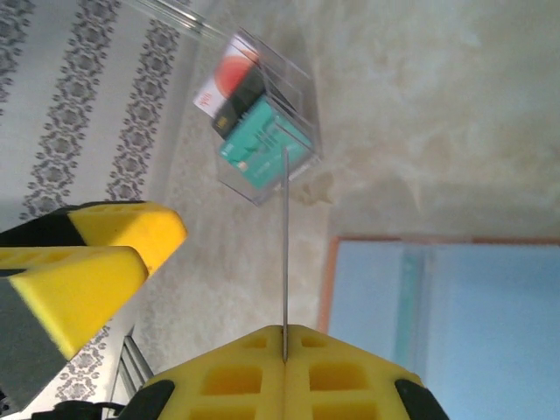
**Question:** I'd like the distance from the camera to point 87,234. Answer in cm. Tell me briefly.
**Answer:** Seen from the camera, point 87,234 lies at a depth of 18.2 cm.

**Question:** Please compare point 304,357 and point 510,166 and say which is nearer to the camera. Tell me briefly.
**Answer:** Of point 304,357 and point 510,166, nearest the camera position is point 304,357.

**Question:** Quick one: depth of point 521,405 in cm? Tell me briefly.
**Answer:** The estimated depth of point 521,405 from the camera is 13.4 cm.

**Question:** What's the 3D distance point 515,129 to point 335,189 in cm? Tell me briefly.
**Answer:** The 3D distance between point 515,129 and point 335,189 comes to 12.7 cm.

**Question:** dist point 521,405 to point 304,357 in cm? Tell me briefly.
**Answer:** As the crow flies, point 521,405 to point 304,357 is 11.8 cm.

